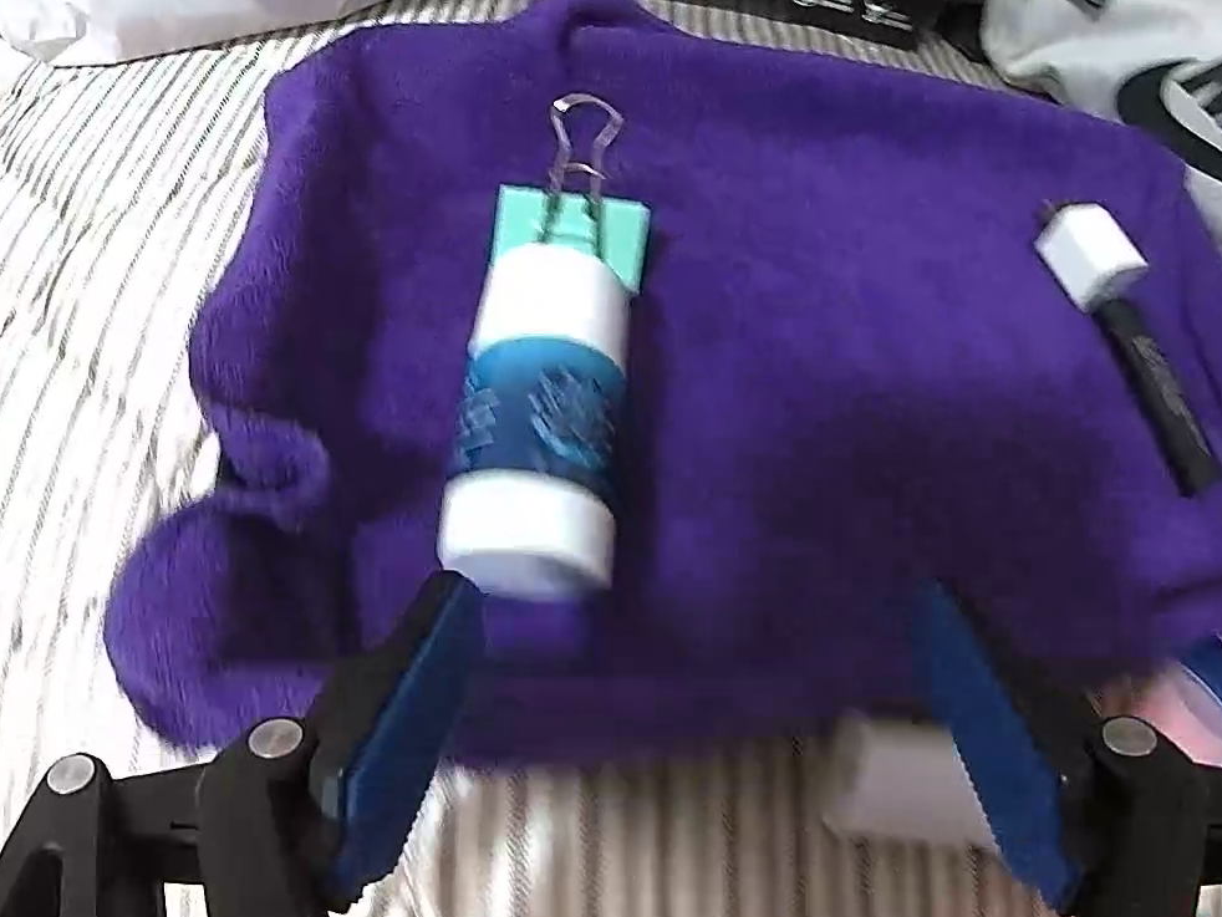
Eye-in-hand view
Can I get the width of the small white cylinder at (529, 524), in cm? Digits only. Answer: 3.3
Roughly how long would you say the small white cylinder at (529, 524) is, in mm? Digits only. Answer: 81
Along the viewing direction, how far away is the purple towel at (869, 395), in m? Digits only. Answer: 0.216
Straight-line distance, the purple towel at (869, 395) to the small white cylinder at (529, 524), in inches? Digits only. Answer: 4.4
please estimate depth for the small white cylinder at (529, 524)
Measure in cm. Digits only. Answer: 14.2
